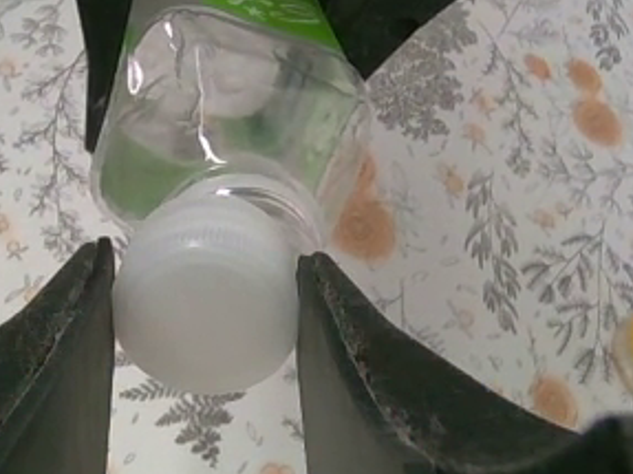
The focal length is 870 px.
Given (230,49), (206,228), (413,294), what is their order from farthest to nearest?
(413,294) → (230,49) → (206,228)

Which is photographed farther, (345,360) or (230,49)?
(230,49)

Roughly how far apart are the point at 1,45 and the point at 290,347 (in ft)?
1.262

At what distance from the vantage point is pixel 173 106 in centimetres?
18.0

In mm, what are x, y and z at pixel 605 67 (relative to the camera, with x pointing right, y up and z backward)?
(212, 126, -657)

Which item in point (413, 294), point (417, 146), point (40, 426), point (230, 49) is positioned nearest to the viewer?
point (40, 426)

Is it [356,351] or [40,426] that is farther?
[356,351]

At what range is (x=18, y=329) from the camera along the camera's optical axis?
103mm

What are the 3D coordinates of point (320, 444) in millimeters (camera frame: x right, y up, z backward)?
(0, -28, -122)

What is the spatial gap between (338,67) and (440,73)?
401mm

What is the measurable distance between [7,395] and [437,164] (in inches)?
18.95

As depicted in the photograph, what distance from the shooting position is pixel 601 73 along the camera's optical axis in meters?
0.651

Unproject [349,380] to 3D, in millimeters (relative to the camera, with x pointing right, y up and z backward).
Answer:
(3, -15, -97)

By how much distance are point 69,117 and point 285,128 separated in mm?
306

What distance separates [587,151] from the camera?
0.606 meters

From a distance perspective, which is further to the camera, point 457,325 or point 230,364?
point 457,325

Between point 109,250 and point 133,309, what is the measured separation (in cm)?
1.2

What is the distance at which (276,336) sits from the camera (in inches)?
5.71

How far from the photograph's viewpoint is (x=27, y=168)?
17.28 inches

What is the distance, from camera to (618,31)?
0.685 meters

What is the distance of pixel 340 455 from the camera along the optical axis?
10.4cm

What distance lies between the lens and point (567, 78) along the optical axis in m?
0.635

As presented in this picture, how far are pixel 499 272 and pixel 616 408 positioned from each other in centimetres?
9.7
